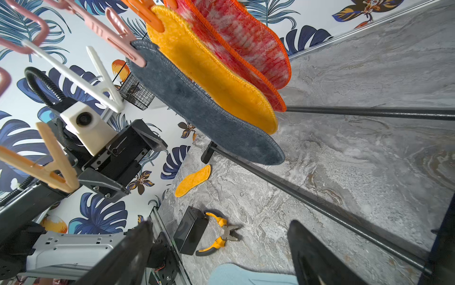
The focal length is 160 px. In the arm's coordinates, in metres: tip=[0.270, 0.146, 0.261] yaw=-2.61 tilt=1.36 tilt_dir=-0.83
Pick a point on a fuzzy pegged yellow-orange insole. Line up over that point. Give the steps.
Fuzzy pegged yellow-orange insole: pixel (177, 42)
Going straight down, the gripper lands at: (348, 282)
Offset right in the image ≈ -0.003 m
Offset up in the image ≈ 0.175 m
Image right, in the arm's axes = (cos(yaw), sin(yaw)) = (cos(-2.61), sin(-2.61)) = (-0.862, -0.507)
Image up, in the arm's axes = (-sin(yaw), cos(yaw)) = (0.507, -0.862)
Move = offset right · image right + offset up · image up = -0.003 · (-0.862, -0.507) + 0.175 · (0.507, -0.862) = (0.091, -0.149) m
Target = tip + move = (0.270, 0.146) + (0.091, -0.149) = (0.361, -0.003) m
Length of the move = √(0.091² + (-0.149)²) = 0.175 m
Already lined up (within 0.02 m)? 0.175 ≥ 0.02, so no
